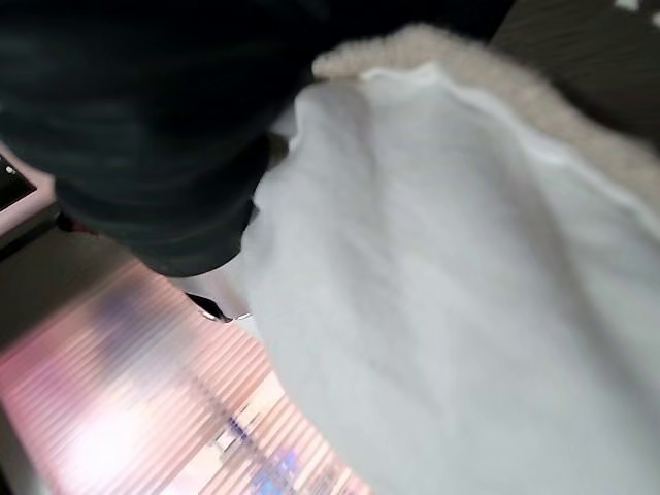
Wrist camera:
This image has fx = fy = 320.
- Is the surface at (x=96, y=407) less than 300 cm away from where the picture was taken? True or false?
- True.
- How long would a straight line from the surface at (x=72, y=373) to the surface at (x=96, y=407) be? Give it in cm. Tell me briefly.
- I'd say 14.3 cm.
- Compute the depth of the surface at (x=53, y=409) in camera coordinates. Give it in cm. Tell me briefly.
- I'd estimate 104.9 cm.
